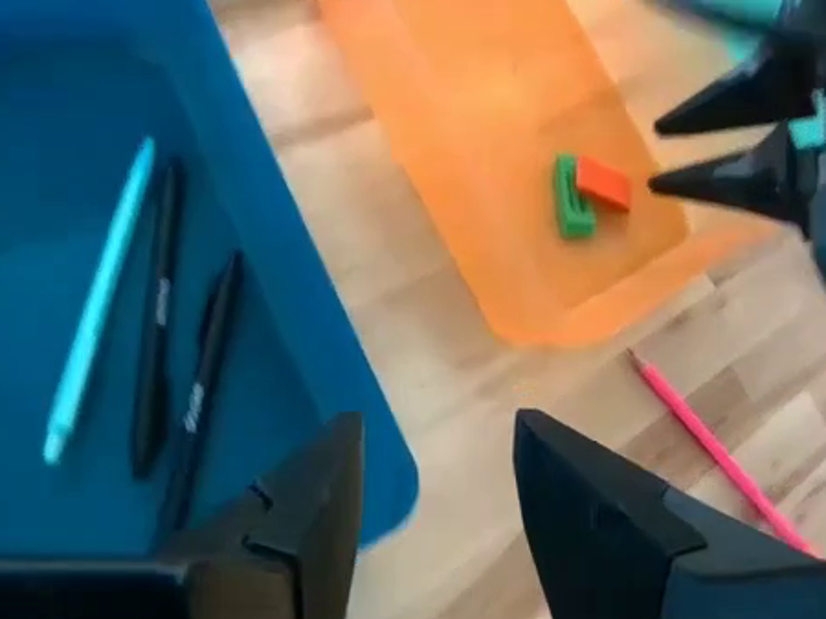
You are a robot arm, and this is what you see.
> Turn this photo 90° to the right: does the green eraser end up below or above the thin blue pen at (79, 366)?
below
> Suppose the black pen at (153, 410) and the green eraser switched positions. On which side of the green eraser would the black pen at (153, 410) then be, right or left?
right
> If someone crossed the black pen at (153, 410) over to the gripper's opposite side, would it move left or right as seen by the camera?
right
